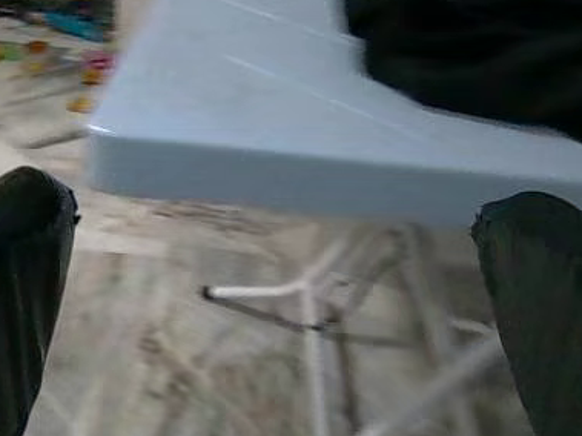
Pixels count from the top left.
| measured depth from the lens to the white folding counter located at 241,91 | 45.7 cm |
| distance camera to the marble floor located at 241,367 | 108.8 cm |
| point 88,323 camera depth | 110.2 cm |
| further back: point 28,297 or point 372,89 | Point 372,89 |
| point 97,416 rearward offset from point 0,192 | 88.6 cm |
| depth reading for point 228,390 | 104.7 cm |
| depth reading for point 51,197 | 8.3 cm |
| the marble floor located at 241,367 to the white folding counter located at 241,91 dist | 72.6 cm |
